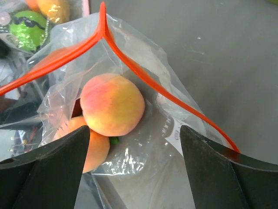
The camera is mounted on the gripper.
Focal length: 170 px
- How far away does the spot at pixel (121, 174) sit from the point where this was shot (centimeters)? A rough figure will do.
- Around 24cm
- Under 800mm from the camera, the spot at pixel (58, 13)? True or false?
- True
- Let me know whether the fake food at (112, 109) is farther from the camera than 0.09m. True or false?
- True
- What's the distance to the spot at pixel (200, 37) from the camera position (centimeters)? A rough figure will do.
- Around 20cm
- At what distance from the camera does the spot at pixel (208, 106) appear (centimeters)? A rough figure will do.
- Around 19cm
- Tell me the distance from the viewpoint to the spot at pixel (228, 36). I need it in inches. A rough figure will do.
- Around 7in
